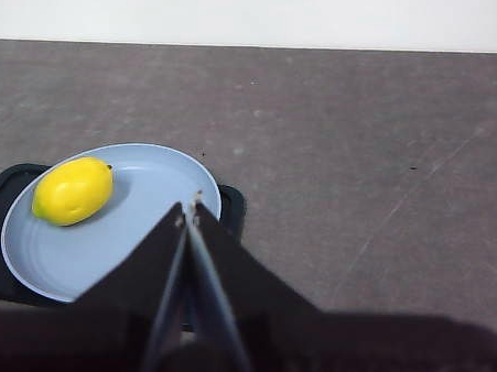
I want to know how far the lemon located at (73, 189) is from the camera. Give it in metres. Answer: Approximately 0.448 m.
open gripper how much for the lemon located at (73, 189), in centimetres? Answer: I'd estimate 5.4 cm.
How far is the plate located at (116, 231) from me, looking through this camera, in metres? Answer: It's about 0.463 m away.
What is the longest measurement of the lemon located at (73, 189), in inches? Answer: Around 3.1 in long.
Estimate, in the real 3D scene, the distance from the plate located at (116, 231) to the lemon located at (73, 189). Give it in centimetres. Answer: 5.7 cm or so.
